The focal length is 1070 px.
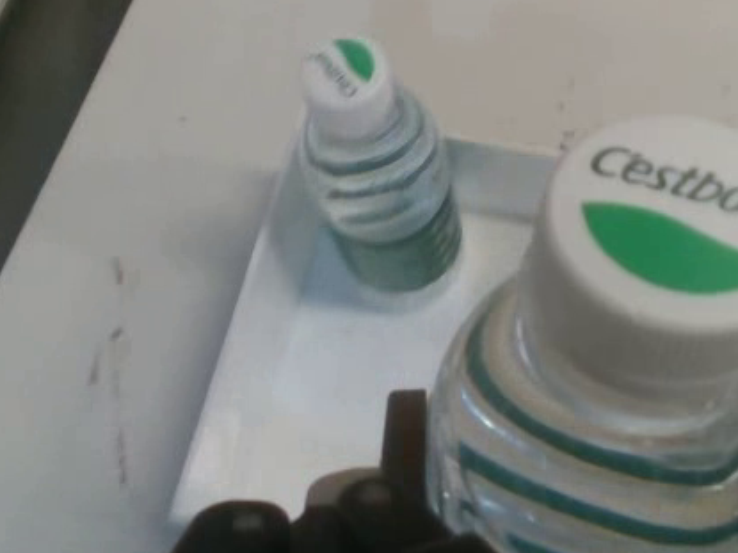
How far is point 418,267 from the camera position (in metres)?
0.49

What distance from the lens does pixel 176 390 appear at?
0.55 meters

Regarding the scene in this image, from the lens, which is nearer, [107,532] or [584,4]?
[107,532]

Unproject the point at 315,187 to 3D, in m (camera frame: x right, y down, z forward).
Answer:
(-0.021, -0.036, 0.431)

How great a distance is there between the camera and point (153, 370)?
0.55 meters

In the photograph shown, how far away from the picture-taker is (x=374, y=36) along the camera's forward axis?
23.87 inches

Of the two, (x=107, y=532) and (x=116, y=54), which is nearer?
(x=107, y=532)

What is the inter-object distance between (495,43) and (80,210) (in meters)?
0.25

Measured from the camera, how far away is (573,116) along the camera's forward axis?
57.0 centimetres

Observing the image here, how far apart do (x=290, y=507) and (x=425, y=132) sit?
20.1 centimetres

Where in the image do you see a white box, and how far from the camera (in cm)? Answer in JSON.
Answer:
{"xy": [253, 383], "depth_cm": 50.3}

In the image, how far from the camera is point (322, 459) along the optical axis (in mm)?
523

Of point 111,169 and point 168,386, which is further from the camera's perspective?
point 111,169

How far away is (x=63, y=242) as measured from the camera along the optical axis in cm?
58.8

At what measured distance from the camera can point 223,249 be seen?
1.880 ft

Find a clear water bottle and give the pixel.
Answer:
(616, 418)

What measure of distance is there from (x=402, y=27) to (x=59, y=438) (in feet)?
0.95

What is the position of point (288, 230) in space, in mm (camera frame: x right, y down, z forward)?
(-38, -22, 512)

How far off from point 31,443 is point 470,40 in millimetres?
317
